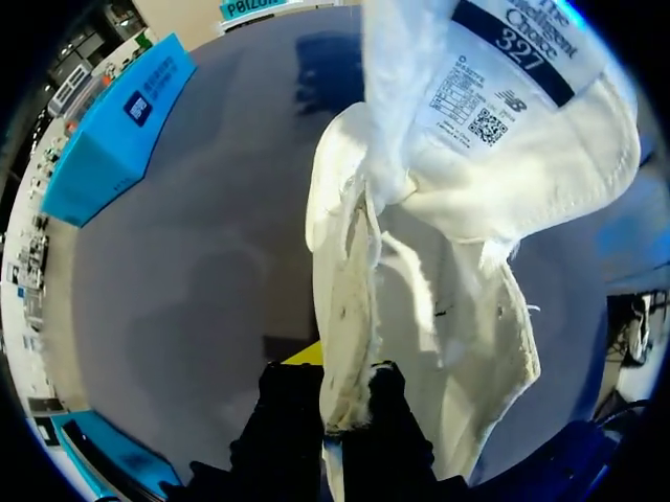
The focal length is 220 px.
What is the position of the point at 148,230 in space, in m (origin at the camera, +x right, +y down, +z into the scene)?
(-0.225, -0.031, 0.198)

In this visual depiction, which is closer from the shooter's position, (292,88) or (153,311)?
(153,311)

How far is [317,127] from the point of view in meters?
0.202

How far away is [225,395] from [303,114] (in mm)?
294

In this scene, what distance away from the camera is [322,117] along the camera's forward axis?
0.673 ft

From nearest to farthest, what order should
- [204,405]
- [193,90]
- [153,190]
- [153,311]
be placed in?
1. [204,405]
2. [153,311]
3. [153,190]
4. [193,90]

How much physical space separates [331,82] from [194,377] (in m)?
0.370

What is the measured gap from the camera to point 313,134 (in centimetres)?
20.0

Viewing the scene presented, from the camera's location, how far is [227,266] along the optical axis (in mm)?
176

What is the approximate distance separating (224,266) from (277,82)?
26.2 cm

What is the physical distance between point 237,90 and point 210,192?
193 millimetres

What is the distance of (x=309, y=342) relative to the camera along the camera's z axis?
6.11 inches

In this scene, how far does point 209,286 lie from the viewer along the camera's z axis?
174mm

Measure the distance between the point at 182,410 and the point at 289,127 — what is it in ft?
1.064

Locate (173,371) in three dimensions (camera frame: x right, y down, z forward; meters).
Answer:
(-0.162, 0.117, 0.157)

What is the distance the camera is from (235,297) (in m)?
0.169

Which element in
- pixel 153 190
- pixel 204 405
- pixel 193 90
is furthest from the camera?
pixel 193 90

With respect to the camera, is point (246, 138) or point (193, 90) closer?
point (246, 138)

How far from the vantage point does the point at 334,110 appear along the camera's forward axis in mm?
207

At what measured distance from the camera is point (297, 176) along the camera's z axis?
0.620ft

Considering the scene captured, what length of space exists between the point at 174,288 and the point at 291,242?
0.132 meters

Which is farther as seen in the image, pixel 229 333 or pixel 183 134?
pixel 183 134

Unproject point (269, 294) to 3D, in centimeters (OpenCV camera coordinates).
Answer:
(-5.0, 3.0, 16.7)
